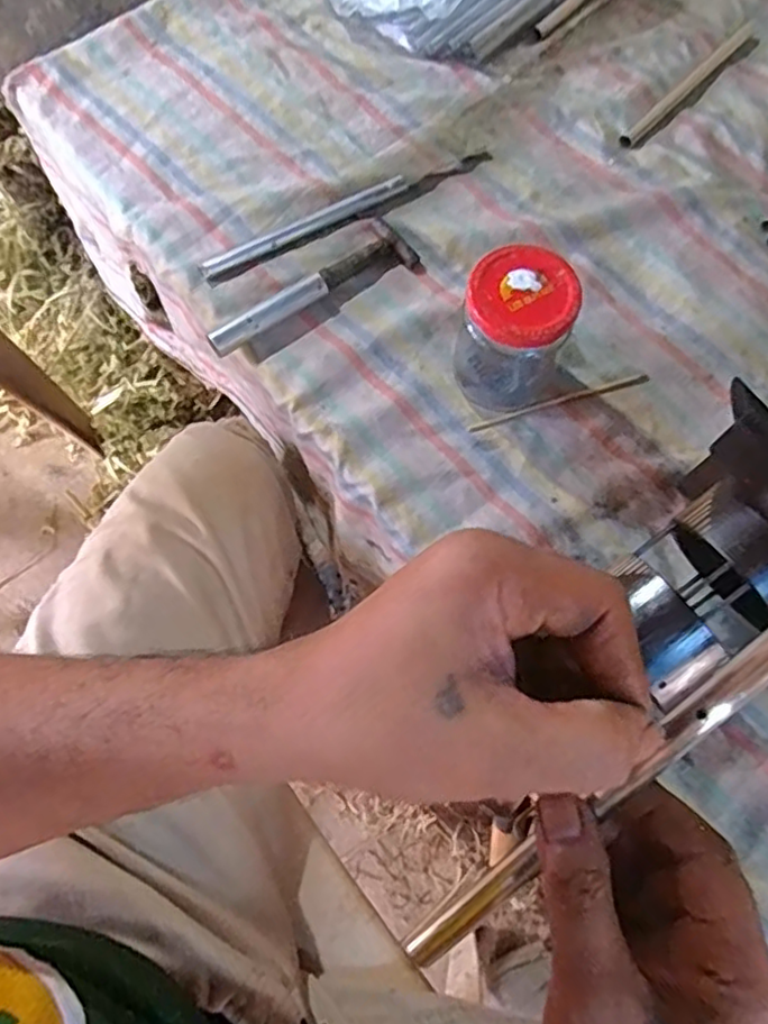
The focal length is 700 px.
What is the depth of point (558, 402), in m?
0.48
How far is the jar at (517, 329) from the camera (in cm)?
44.0
